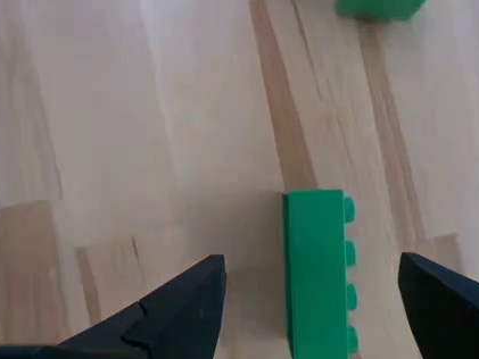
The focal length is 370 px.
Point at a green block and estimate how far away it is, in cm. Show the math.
Position in the image: (318, 209)
Edges: (286, 282), (347, 280)
Span in pixels = √((347 − 286)² + (282 − 280)²) = 61 px
Physical span ≈ 2.1 cm
Depth = focal length × physical span ÷ span in pixels = 370 × 2.1 ÷ 61 = 12.7 cm
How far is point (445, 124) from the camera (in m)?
0.17
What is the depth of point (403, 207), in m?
0.16
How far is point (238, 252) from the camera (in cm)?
15.8
